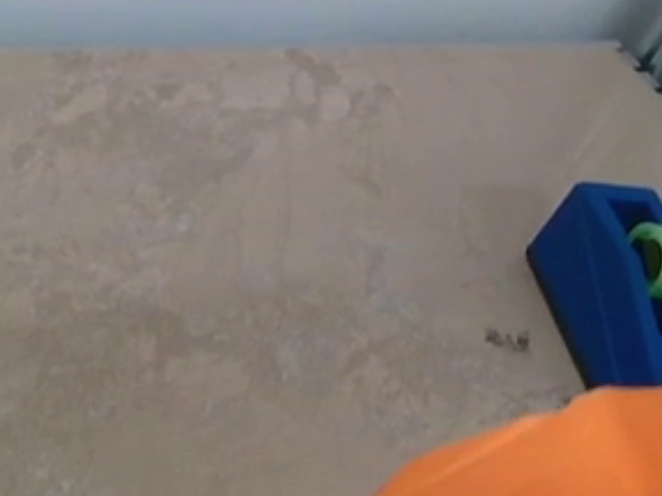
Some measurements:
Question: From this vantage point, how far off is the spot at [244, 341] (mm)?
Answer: The spot at [244, 341] is at a depth of 461 mm.

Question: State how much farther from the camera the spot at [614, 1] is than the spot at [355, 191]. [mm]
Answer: From the camera, the spot at [614, 1] is more distant than the spot at [355, 191] by 319 mm.

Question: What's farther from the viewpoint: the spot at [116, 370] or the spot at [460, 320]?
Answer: For the spot at [116, 370] versus the spot at [460, 320], the deeper object is the spot at [460, 320].

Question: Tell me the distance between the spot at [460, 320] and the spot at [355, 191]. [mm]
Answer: The distance separating the spot at [460, 320] and the spot at [355, 191] is roughly 106 mm.

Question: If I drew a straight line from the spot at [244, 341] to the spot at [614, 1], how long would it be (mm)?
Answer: The distance from the spot at [244, 341] to the spot at [614, 1] is 610 mm.

